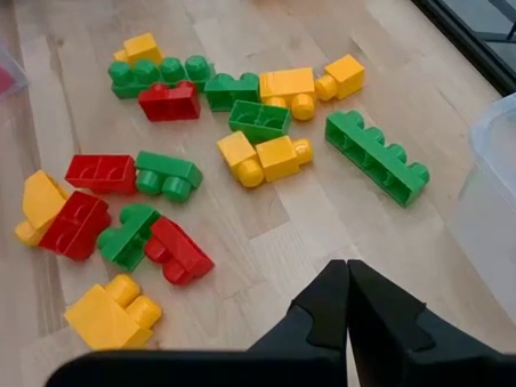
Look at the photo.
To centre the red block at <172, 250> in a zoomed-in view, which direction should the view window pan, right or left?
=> left
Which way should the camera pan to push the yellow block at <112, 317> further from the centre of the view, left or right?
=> right
